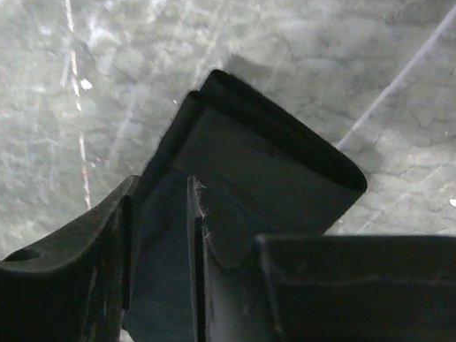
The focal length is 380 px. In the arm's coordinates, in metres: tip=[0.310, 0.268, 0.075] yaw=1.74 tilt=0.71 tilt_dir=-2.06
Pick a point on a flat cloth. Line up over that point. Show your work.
Flat cloth: at (267, 156)
Going straight down, the gripper lands at: (237, 129)
Error right in the picture ≈ 0.018 m
Error up in the picture ≈ -0.010 m
Picture right, in the arm's axes = (cos(yaw), sin(yaw)) = (cos(1.74), sin(1.74)) = (-0.168, 0.986)
Picture up, in the arm's axes = (-sin(yaw), cos(yaw)) = (-0.986, -0.168)
Move = error right × picture right + error up × picture up = 0.018 × (-0.168, 0.986) + (-0.010) × (-0.986, -0.168) = (0.007, 0.019) m
Goal = tip + move = (0.310, 0.268) + (0.007, 0.019) = (0.317, 0.287) m
Length of the move = √(0.007² + 0.019²) = 0.02025 m
Already lined up (within 0.02 m)? 0.02025 ≥ 0.02, so no
